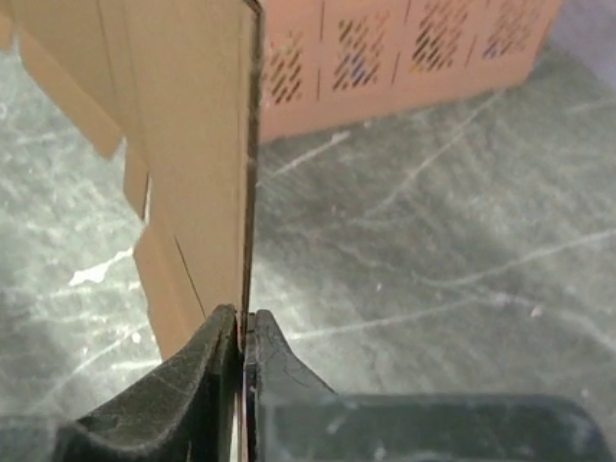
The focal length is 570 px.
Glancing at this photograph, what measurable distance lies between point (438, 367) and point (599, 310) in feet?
0.52

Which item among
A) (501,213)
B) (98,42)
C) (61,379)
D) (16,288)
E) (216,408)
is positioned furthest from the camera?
(501,213)

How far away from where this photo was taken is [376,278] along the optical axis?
0.53 metres

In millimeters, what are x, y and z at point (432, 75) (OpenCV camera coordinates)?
(128, -161, 602)

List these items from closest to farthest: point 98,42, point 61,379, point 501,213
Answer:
point 98,42, point 61,379, point 501,213

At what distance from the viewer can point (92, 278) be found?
0.53 m

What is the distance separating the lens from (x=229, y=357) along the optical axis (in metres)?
0.13

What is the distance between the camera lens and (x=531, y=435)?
34 mm

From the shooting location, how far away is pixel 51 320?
0.50 metres

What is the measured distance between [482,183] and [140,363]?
0.38 meters

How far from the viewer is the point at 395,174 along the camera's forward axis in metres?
0.59

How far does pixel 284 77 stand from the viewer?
0.54 meters

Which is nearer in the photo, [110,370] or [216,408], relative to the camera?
[216,408]

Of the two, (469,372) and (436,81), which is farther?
(436,81)

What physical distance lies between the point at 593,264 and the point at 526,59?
9.06 inches

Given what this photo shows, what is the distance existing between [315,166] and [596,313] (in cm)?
29.7

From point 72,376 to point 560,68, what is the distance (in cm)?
61.9

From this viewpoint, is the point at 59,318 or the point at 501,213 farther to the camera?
the point at 501,213

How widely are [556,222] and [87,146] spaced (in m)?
0.49

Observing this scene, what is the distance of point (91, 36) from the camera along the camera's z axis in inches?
10.01

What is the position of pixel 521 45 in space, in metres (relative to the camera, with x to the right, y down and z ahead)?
(0.219, -0.191, 0.604)

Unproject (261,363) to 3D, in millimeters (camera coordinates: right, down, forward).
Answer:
(-9, 24, 104)

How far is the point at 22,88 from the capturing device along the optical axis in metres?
0.65
